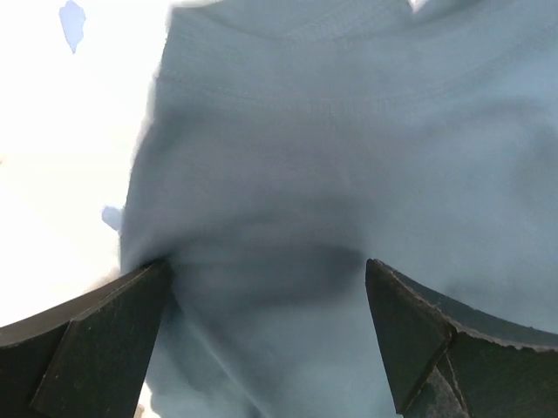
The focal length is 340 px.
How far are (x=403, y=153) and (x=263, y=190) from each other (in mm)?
62

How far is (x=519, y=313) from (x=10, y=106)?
0.249 metres

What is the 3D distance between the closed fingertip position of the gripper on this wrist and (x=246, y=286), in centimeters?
1.6

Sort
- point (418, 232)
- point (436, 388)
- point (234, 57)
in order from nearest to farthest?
point (436, 388), point (234, 57), point (418, 232)

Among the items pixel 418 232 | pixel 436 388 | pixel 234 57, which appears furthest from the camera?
pixel 418 232

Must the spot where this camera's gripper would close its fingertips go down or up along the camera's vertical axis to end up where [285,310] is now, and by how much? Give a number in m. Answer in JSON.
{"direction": "down", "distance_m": 0.023}

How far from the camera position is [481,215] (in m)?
0.159

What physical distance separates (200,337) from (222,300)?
0.022 meters

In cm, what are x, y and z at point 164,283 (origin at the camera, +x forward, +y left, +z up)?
(14.3, 5.1, -3.0)

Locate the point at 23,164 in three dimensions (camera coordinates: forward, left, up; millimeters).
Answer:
(133, 104, 19)

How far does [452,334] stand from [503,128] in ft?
0.373

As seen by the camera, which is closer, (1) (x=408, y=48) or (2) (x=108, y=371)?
(2) (x=108, y=371)

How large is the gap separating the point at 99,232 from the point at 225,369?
88 mm

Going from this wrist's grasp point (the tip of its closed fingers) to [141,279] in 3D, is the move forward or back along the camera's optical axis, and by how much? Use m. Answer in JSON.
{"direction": "back", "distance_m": 0.028}

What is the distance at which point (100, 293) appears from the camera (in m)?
0.102

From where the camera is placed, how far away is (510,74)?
141 millimetres

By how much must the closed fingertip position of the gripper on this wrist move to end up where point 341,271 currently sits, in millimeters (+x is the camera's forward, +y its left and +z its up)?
(10, -35, -3)

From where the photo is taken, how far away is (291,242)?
0.151 metres

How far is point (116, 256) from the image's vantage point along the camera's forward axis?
14.8 centimetres

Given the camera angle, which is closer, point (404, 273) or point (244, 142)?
point (244, 142)

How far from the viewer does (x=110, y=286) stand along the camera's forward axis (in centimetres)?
10.9

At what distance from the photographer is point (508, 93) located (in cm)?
14.3

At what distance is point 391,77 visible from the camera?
137 millimetres

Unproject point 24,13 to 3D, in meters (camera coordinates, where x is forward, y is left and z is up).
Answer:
(0.120, 0.092, 0.071)

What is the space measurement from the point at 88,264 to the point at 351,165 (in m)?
0.122

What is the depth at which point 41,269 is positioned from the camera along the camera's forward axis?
14.6 cm

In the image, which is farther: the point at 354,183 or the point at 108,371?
the point at 354,183
